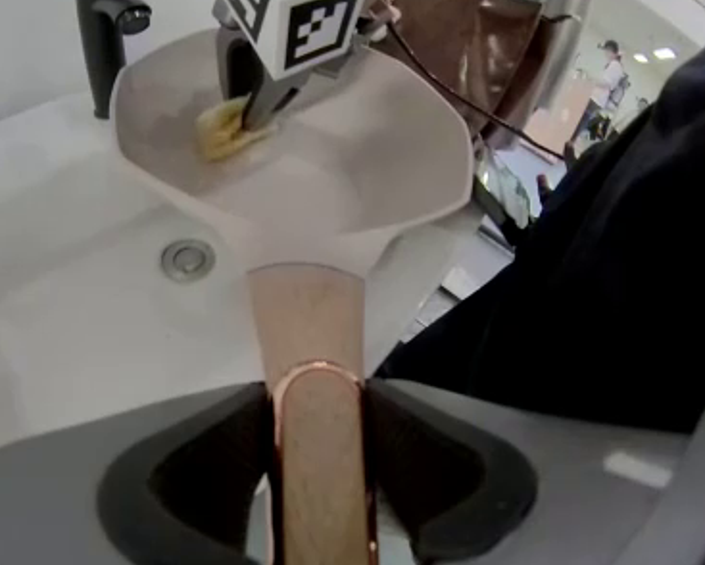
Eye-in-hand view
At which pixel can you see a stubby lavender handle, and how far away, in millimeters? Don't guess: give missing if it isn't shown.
missing
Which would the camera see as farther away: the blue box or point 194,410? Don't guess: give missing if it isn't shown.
missing
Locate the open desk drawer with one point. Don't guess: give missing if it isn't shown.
missing
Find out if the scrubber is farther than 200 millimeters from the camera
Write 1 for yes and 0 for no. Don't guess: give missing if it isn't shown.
1
